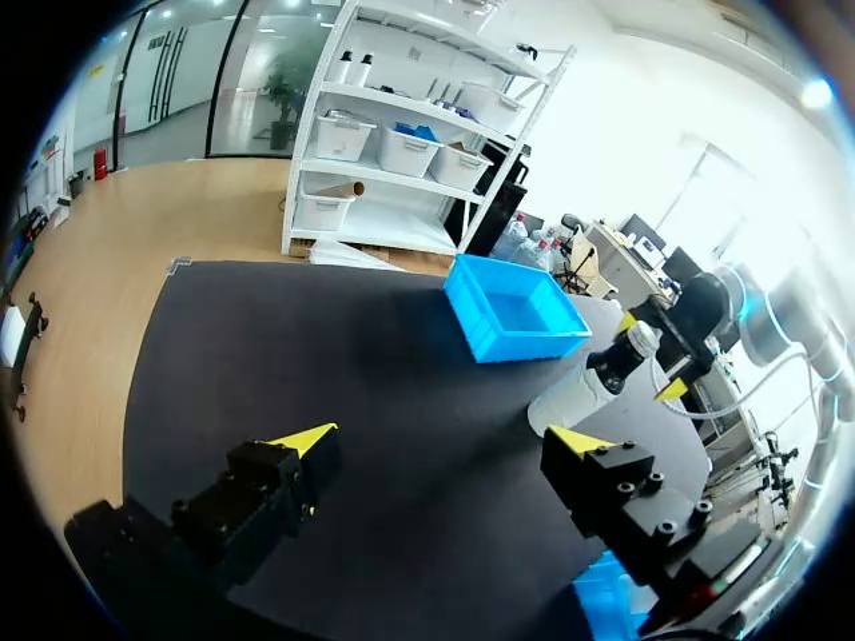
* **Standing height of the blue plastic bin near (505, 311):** 7.2 centimeters
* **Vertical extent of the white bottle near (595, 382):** 19.2 centimeters
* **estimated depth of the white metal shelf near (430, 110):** 108.1 centimeters
